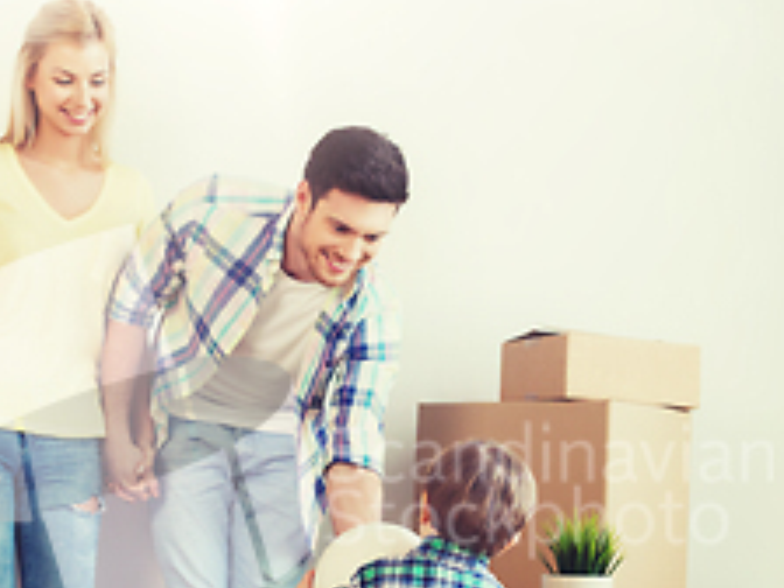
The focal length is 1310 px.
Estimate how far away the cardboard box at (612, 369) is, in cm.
199.0
